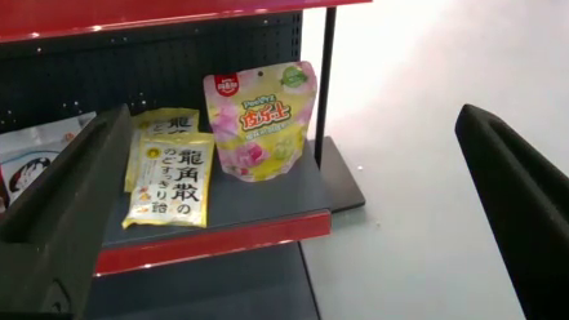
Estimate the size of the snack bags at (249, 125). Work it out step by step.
Actual size ≈ 16.2 cm
Edges: (213, 131), (311, 115)
Size in pixels = sqrt((311 - 213)^2 + (131 - 115)^2) = 99 px
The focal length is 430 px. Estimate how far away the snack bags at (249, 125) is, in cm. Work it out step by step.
Distance from the camera = focal length * actual size / size in pixels = 430 * 16.2 / 99 = 70.4 cm
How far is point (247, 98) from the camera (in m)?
0.645
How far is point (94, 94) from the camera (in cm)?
82.4
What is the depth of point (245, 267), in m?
1.084
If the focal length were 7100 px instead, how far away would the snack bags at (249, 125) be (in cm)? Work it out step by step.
Distance from the camera = focal length * actual size / size in pixels = 7100 * 16.2 / 99 = 1161.8 cm
